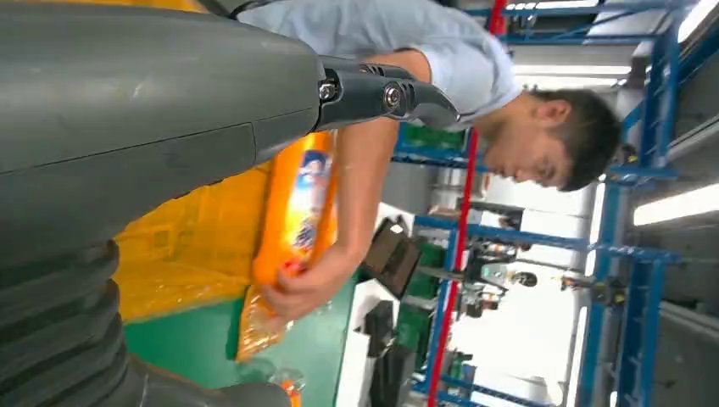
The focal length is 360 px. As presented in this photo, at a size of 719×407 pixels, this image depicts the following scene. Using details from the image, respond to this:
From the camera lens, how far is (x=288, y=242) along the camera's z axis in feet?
1.641

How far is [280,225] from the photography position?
19.24 inches
